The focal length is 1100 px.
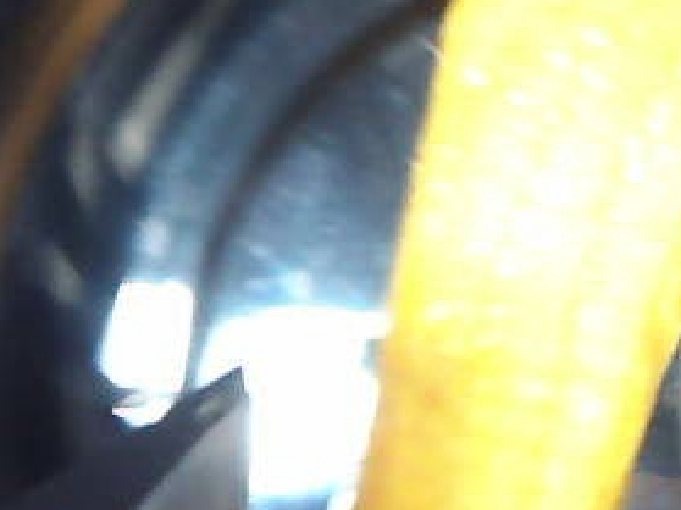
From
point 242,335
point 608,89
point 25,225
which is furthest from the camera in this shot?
point 242,335

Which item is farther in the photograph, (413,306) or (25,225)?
(25,225)

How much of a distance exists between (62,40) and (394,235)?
0.063m

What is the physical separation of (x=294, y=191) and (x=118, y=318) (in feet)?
0.117

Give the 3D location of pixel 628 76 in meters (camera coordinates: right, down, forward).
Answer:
(0.030, -0.018, 0.110)

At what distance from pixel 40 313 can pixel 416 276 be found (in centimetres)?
7.4

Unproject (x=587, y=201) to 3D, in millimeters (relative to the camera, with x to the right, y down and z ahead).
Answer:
(26, -6, 112)

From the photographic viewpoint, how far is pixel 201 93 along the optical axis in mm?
175

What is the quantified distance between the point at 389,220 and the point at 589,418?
0.274ft

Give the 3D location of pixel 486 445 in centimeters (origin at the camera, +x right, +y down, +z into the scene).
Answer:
(1.5, 2.0, 11.5)

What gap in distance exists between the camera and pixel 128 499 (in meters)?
0.101

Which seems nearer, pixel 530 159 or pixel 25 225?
pixel 530 159

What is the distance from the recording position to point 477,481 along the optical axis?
115 millimetres

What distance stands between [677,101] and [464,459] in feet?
0.142

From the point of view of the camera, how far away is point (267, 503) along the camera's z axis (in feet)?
0.644

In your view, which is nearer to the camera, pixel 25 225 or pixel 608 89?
pixel 608 89

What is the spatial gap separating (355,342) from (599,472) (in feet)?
0.278

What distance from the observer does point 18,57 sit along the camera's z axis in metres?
0.155

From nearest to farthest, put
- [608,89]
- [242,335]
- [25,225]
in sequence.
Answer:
[608,89] → [25,225] → [242,335]

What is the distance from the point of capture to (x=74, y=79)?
161mm

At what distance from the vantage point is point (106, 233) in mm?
177

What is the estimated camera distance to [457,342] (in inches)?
4.61

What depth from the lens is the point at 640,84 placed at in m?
0.110
